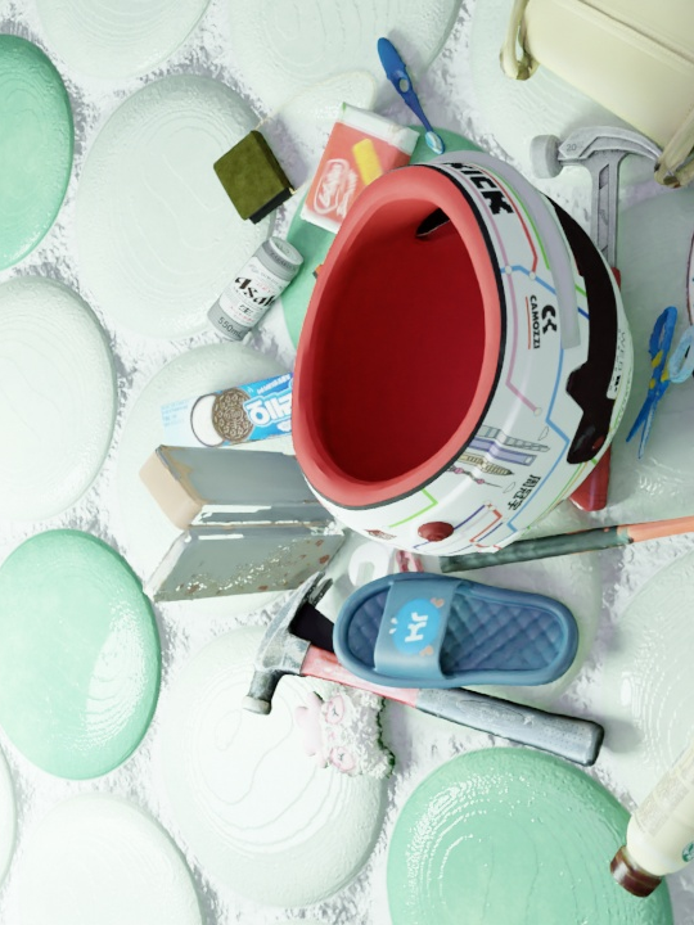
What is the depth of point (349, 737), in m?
1.08
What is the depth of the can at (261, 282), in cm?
113.9
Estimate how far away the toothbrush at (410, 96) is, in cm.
107.2
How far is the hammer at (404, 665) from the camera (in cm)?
103.9
